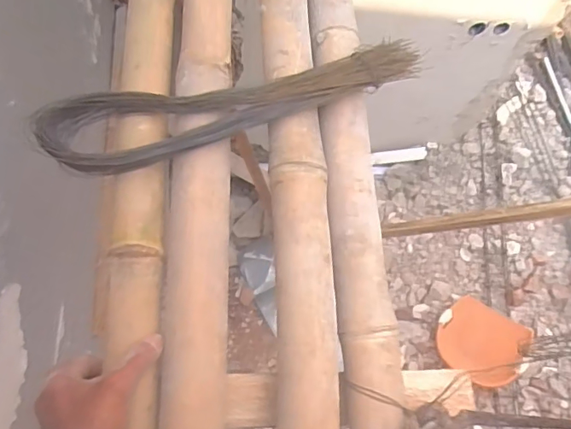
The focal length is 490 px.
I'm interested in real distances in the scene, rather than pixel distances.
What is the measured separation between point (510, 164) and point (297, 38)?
2076mm

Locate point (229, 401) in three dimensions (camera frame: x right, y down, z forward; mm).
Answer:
(-59, 194, 509)

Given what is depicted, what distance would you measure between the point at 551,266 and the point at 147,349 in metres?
2.372

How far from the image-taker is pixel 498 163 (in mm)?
2387

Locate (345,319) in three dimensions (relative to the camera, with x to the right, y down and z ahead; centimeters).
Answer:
(6.1, 10.7, 50.7)

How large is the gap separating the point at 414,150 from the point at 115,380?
222.2 centimetres

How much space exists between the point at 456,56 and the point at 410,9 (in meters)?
0.316

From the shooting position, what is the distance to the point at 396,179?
97.22 inches

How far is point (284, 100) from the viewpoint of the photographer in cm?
52.7

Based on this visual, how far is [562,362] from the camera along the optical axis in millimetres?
2226

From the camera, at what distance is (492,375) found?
7.098ft

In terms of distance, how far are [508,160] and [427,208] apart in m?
0.431

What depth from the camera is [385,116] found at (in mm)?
2162

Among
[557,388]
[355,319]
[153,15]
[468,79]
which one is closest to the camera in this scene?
[355,319]

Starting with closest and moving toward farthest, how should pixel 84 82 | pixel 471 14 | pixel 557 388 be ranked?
pixel 84 82, pixel 471 14, pixel 557 388

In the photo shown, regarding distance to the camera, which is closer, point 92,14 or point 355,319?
point 355,319

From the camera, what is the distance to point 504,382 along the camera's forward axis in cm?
219.6

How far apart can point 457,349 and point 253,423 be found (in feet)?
6.116

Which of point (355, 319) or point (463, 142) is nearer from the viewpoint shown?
point (355, 319)

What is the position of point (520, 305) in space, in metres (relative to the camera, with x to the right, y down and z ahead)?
(1.098, 0.426, 2.346)

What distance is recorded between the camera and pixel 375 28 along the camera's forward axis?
1750 millimetres

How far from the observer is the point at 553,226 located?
2411mm

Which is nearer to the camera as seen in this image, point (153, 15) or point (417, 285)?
point (153, 15)
